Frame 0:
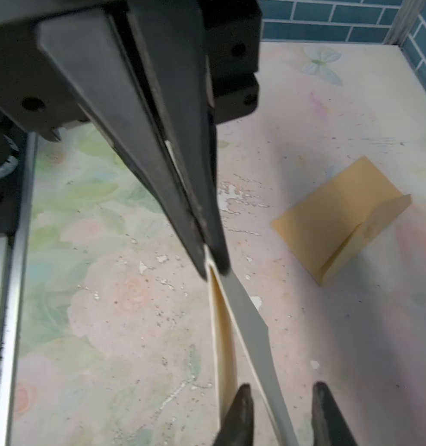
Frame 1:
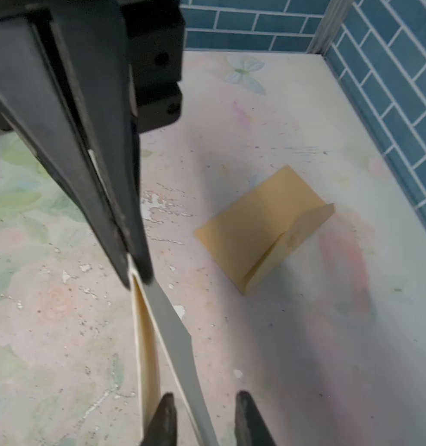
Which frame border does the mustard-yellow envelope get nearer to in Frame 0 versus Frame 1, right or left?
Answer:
Right
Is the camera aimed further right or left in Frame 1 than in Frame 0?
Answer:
Right
